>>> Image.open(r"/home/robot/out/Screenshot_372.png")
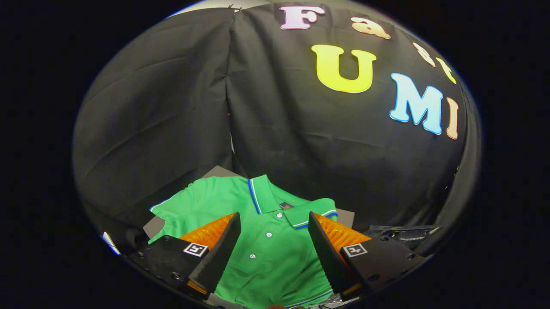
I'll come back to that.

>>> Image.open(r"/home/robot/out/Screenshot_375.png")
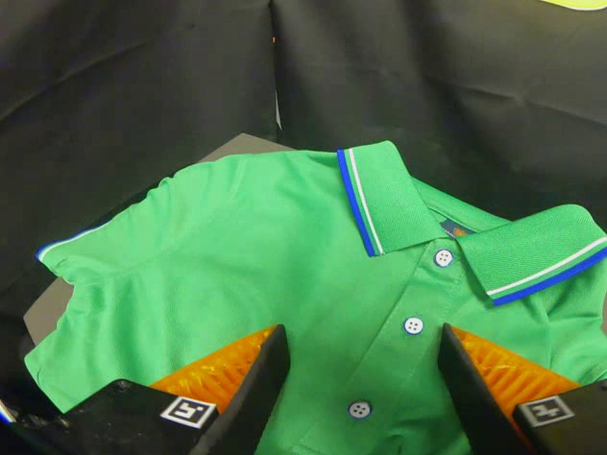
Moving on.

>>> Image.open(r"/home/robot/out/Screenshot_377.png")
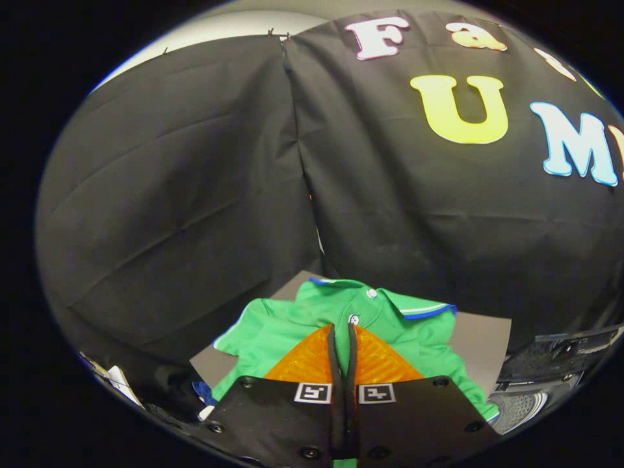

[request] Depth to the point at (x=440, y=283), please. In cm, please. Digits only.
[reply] 71.3
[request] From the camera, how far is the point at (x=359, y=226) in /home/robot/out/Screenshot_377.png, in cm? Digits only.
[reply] 80.5
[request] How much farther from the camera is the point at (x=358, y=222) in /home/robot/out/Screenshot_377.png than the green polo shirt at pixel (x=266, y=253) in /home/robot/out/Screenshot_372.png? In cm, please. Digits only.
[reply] 64.5
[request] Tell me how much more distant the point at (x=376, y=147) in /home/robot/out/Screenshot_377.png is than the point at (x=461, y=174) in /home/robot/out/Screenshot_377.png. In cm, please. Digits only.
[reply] 12.5
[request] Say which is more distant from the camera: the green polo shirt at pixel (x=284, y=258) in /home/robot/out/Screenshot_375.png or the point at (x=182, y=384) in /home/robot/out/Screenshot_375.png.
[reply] green polo shirt at pixel (x=284, y=258) in /home/robot/out/Screenshot_375.png
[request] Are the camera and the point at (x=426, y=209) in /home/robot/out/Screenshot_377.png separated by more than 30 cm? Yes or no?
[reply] yes
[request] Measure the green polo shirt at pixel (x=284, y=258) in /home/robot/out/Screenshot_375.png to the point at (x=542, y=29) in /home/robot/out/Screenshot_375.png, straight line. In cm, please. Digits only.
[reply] 66.3
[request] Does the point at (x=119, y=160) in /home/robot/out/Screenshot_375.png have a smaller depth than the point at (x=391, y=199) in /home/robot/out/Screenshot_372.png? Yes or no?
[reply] yes
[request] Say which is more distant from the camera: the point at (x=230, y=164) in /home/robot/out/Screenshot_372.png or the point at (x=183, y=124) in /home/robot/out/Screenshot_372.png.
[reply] point at (x=230, y=164) in /home/robot/out/Screenshot_372.png
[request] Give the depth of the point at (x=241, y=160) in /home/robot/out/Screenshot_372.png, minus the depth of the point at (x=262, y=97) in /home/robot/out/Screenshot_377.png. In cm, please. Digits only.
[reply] 30.6
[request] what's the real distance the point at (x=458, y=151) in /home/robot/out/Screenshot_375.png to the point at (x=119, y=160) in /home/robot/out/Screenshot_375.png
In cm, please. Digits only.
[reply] 77.4
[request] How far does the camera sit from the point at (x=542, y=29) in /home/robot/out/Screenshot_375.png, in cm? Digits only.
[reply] 33.3
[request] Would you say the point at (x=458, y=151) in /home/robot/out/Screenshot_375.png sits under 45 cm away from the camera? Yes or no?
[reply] no
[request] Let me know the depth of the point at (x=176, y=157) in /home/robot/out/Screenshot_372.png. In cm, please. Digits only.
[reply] 57.1
